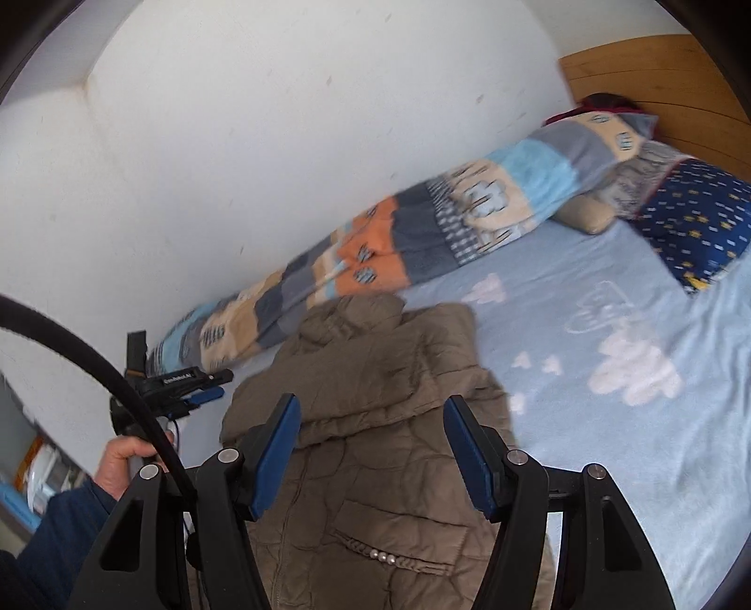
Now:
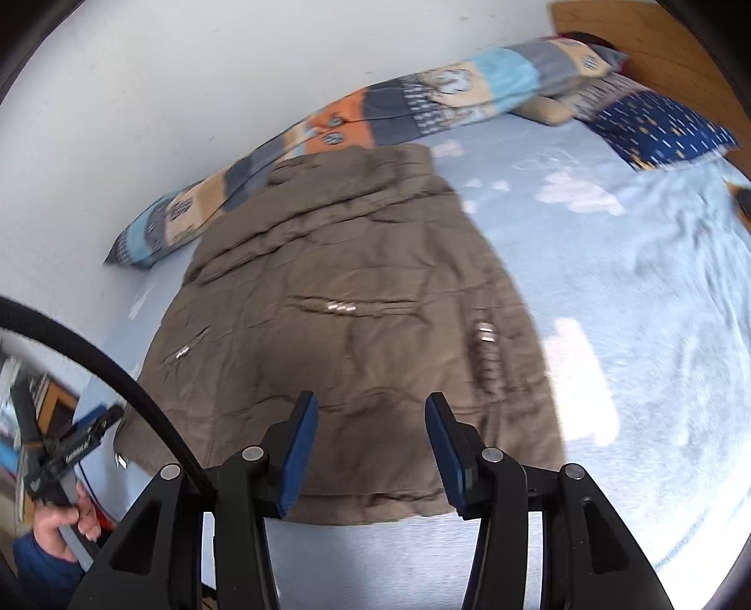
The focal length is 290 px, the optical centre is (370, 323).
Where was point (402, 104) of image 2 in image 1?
[434, 231]
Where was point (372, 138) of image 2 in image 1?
[407, 274]
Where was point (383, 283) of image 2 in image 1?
[424, 539]
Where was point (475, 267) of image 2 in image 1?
hidden
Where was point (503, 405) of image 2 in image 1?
out of view
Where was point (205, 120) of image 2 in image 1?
[232, 231]
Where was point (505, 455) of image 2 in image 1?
on the gripper
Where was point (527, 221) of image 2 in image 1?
[579, 429]
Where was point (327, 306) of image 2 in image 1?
[371, 554]
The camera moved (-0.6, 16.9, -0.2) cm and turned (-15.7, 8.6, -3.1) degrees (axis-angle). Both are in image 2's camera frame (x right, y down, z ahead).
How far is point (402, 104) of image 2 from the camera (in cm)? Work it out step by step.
Same point in image 1: (434, 231)
Lens distortion: too large to triangulate
Depth ≈ 53.6 cm
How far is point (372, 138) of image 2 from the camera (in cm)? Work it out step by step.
Same point in image 1: (407, 274)
Lens distortion: too large to triangulate
Depth ≈ 59.6 cm
